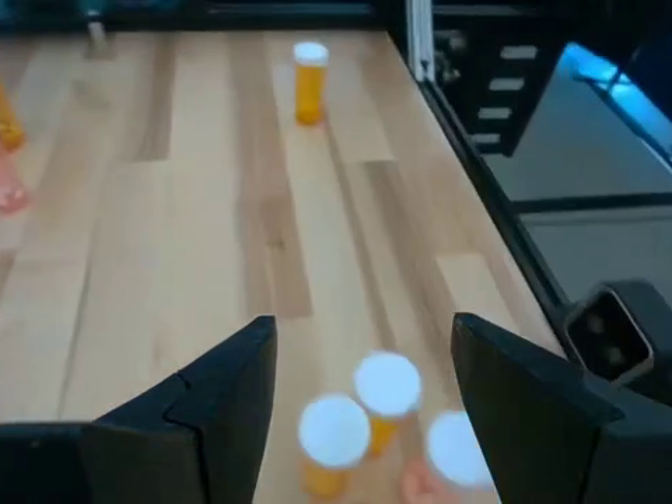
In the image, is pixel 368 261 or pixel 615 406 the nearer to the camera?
pixel 615 406

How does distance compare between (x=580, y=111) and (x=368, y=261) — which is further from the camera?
(x=580, y=111)

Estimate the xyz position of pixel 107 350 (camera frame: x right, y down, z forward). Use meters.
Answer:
(-0.123, 0.053, 0.238)

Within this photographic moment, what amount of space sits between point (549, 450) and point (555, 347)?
223 mm

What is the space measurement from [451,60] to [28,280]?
505mm

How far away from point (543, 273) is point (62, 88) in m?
0.419

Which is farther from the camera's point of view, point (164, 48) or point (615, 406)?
point (164, 48)

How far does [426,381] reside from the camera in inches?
9.69

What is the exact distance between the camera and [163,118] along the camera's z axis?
376 mm

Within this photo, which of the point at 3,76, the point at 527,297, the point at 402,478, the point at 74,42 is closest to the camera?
the point at 402,478

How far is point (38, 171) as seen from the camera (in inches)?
12.66

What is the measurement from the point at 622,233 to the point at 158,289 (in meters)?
1.650

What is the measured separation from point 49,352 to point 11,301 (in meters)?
0.045

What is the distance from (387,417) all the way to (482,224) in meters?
0.197

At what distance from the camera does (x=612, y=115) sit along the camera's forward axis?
2.021 metres

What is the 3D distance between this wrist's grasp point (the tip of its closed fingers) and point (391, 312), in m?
0.166

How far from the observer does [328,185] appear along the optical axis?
0.341m

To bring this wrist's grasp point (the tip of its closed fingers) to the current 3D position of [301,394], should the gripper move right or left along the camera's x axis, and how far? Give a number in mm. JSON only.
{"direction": "left", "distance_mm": 25}

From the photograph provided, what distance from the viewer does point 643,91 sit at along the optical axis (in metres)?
2.089

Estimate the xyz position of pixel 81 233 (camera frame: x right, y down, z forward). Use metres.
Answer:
(-0.165, -0.012, 0.289)

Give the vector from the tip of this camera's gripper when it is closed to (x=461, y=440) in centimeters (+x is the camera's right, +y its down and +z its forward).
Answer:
(3.9, 4.9, 5.6)

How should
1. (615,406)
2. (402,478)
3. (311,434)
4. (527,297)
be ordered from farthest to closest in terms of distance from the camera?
(527,297) → (402,478) → (311,434) → (615,406)

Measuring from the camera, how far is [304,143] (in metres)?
0.371

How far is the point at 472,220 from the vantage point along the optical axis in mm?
332

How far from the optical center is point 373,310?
0.273 m

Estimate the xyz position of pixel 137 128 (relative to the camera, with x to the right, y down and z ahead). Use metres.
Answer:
(-0.162, -0.101, 0.365)

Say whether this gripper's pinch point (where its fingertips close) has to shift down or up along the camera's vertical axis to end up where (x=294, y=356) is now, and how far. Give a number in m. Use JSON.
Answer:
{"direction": "down", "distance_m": 0.037}
